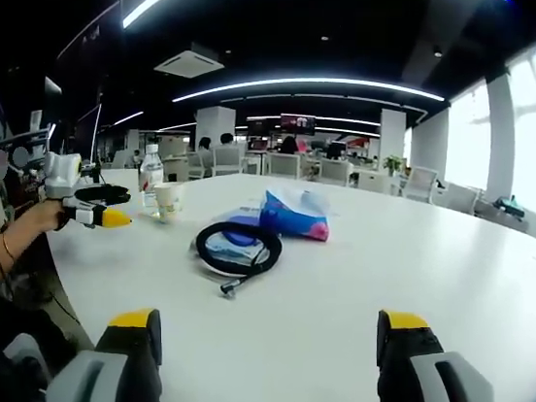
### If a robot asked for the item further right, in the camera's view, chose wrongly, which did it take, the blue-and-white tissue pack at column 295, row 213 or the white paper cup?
The white paper cup.

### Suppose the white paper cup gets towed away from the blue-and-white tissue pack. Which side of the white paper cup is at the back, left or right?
Right.

